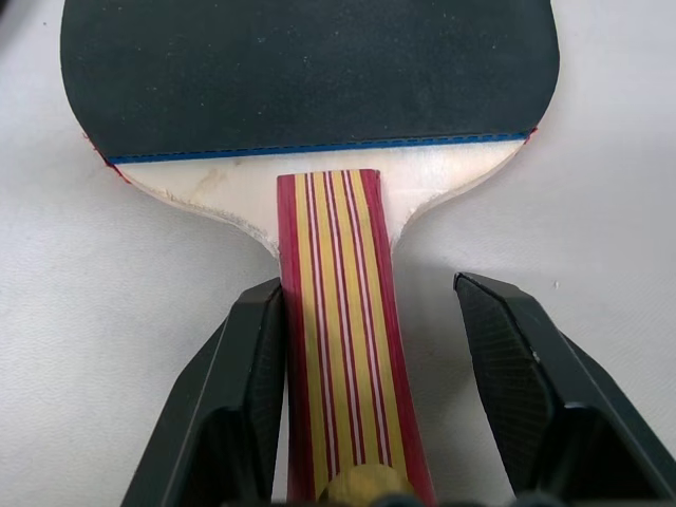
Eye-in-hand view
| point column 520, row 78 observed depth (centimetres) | 11.6 |
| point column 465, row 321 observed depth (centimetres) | 9.9 |
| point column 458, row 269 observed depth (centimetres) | 11.7 |
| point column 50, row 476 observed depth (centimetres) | 9.6 |
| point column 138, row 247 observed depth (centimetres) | 11.9 |
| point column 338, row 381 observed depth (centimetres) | 7.9 |
